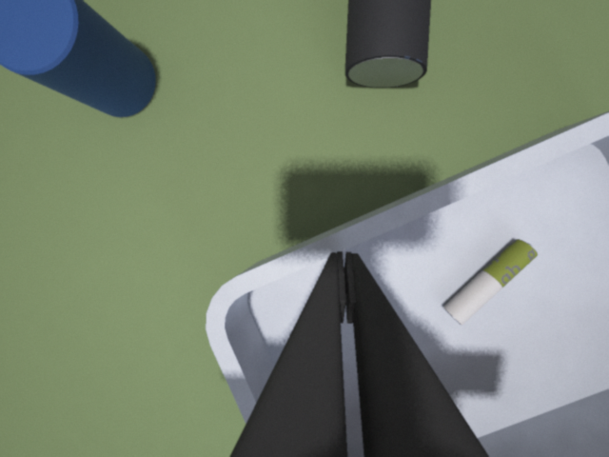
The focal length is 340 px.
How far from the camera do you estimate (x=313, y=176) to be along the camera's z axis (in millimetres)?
162

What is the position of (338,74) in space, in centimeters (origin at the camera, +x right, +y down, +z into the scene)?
(1.6, -7.1, 15.9)

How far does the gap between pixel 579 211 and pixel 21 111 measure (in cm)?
26.7

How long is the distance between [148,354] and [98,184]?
88mm

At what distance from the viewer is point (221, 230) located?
0.546 ft

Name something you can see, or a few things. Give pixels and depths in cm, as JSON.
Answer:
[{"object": "battery", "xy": [490, 281], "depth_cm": 14.6}, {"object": "cylinder", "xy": [75, 54], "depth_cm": 11.7}, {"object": "tray", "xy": [513, 344], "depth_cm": 15.6}]

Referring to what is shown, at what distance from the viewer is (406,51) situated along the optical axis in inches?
4.96

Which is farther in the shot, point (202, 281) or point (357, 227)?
point (202, 281)

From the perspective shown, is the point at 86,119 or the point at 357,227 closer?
the point at 357,227

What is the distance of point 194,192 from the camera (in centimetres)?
16.6

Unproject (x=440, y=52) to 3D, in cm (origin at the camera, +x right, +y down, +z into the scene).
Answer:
(6.1, -7.9, 15.6)

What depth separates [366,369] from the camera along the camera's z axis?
0.079m

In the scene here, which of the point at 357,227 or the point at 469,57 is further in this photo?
the point at 469,57

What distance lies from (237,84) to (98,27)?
58 millimetres

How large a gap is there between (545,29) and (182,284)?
0.667ft

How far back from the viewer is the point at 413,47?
0.127 m

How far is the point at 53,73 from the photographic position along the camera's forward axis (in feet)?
0.385

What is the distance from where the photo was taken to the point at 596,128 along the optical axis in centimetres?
11.6
